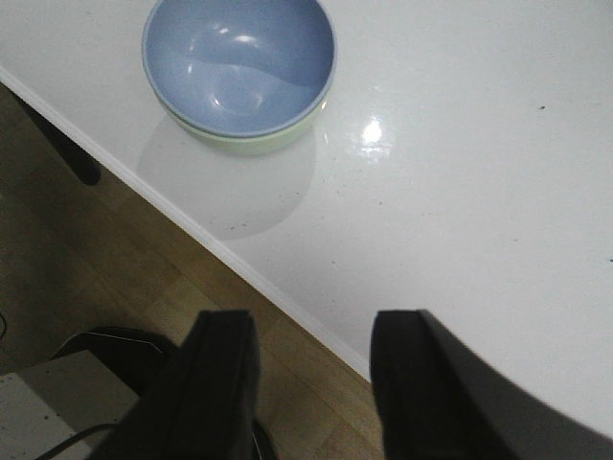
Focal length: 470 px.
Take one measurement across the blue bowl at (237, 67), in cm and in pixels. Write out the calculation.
Real size ≈ 12.9 cm
Edge pixels: (145, 69), (332, 69)
Apparent size = 332 − 145 = 187 px
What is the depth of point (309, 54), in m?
0.37
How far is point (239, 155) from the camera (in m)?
0.38
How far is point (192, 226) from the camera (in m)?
0.36
